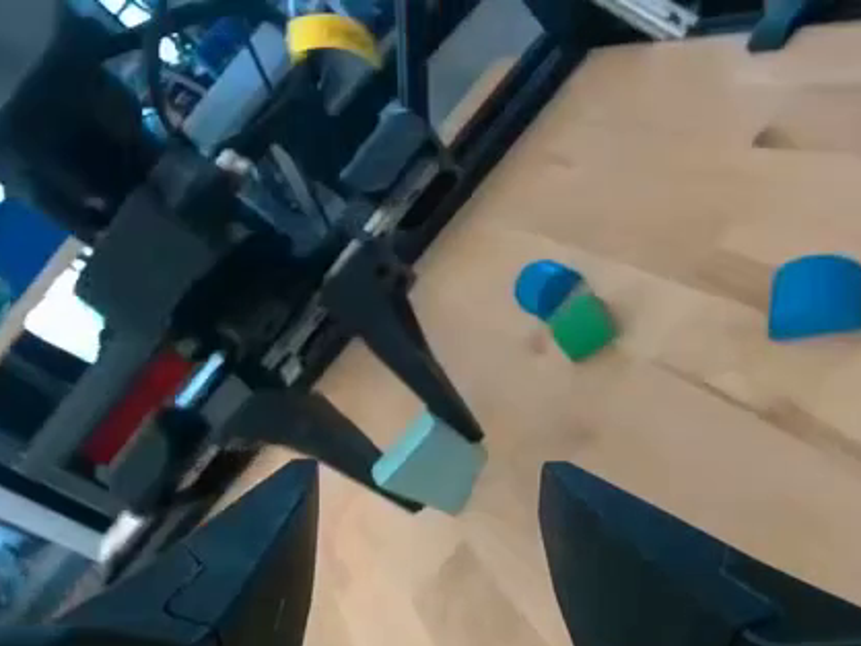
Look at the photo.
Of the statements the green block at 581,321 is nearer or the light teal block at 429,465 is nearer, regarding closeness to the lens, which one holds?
The light teal block is nearer.
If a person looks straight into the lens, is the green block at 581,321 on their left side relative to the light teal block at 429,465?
Yes.
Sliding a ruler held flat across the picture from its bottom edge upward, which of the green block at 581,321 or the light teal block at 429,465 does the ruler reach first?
The light teal block.
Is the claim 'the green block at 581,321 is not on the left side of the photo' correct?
Yes.
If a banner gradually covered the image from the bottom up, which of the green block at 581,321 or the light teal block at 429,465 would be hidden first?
The light teal block.
